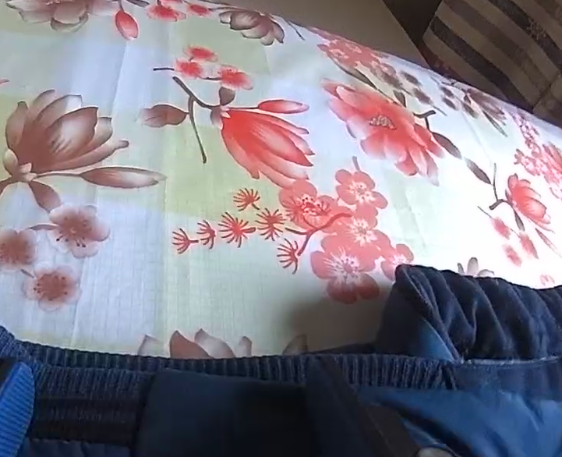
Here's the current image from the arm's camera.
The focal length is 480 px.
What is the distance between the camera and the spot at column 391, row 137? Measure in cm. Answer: 27.7 cm
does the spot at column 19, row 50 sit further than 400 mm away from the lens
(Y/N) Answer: N
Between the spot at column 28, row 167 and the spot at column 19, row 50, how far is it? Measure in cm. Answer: 8.5 cm
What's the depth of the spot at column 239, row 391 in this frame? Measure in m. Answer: 0.124 m
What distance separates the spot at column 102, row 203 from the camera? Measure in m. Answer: 0.169 m
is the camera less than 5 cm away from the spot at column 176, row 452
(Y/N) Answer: N
